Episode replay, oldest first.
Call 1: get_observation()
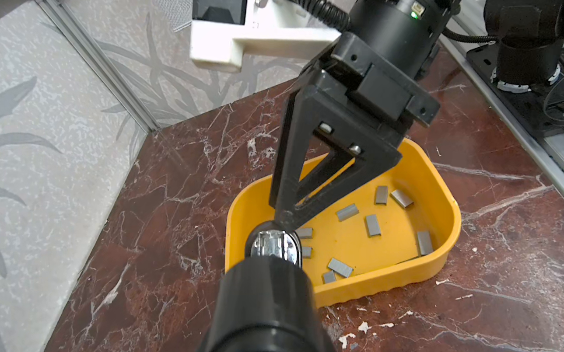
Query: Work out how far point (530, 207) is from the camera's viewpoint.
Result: Around 13 inches
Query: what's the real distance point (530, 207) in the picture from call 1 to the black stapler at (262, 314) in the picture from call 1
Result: Around 14 inches
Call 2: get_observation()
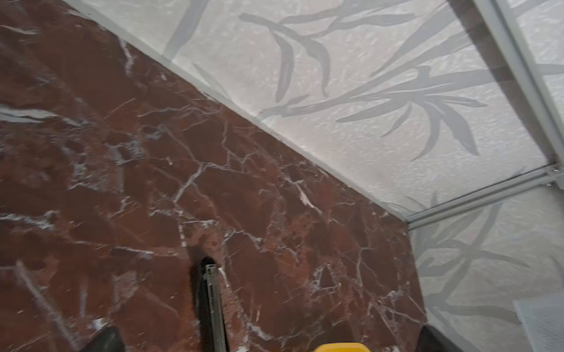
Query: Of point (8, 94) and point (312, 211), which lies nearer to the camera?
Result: Point (8, 94)
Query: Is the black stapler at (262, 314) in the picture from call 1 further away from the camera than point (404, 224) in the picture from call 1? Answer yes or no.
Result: No
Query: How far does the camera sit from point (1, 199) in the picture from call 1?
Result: Around 19 inches
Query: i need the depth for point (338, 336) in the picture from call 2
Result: Around 20 inches
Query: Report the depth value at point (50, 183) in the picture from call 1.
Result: Around 22 inches
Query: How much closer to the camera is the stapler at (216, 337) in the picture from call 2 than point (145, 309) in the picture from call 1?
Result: 3 inches
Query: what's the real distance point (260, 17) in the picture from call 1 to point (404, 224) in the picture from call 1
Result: Around 11 inches
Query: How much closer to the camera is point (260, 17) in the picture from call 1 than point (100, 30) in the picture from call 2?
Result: 10 inches
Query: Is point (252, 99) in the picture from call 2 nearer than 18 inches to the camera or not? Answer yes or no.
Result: No
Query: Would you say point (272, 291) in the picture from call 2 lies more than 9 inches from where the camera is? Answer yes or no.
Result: Yes
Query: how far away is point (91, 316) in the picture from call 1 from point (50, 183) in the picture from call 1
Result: Around 11 inches
